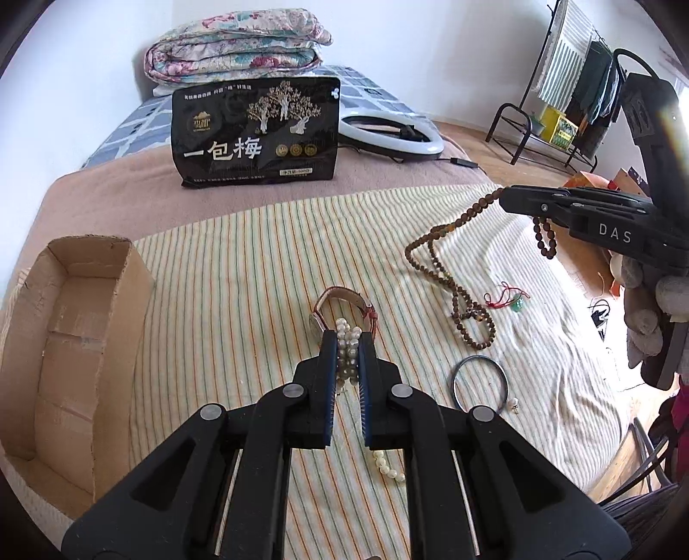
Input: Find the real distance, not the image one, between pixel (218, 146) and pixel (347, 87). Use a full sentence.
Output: A string stretched from pixel (218, 146) to pixel (347, 87) would measure 0.784 metres.
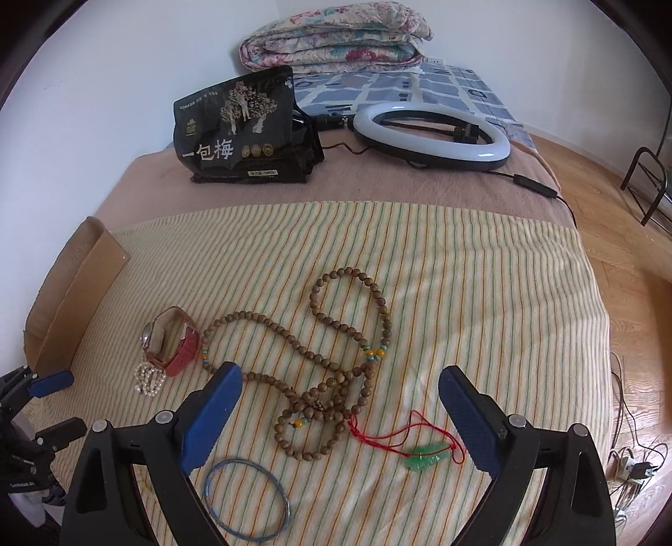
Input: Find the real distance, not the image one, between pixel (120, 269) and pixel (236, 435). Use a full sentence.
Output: A string stretched from pixel (120, 269) to pixel (236, 435) would measure 0.303 metres.
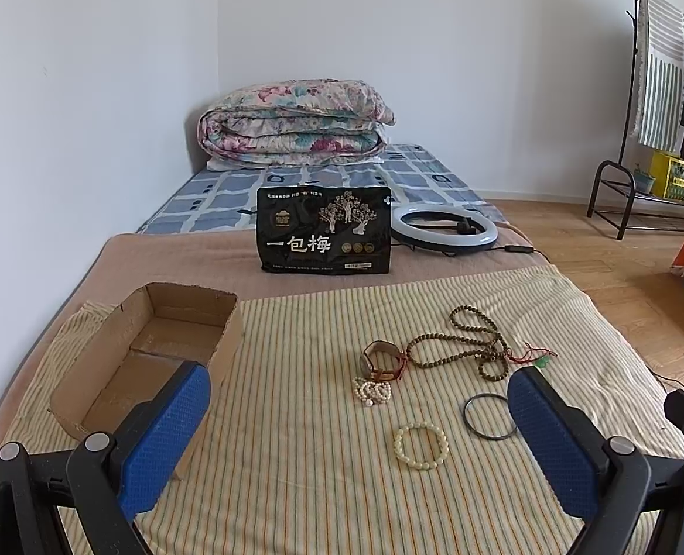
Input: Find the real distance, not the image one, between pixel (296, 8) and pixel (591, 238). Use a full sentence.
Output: A string stretched from pixel (296, 8) to pixel (591, 238) would measure 1.876 metres.
